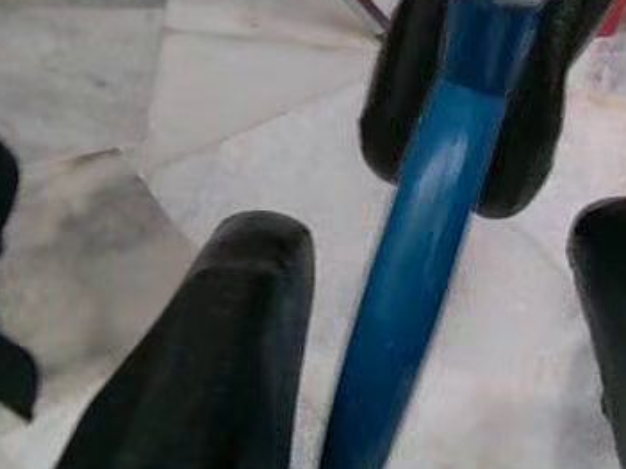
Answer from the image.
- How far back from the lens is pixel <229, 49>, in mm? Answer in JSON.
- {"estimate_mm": 1023}
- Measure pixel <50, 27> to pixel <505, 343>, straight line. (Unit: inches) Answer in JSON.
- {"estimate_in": 31.5}
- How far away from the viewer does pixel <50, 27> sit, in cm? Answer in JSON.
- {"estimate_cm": 110.9}
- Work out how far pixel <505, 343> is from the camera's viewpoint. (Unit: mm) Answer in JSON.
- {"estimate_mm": 790}
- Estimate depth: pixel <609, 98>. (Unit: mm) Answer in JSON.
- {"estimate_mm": 870}
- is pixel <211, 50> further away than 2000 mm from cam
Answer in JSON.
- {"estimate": false}
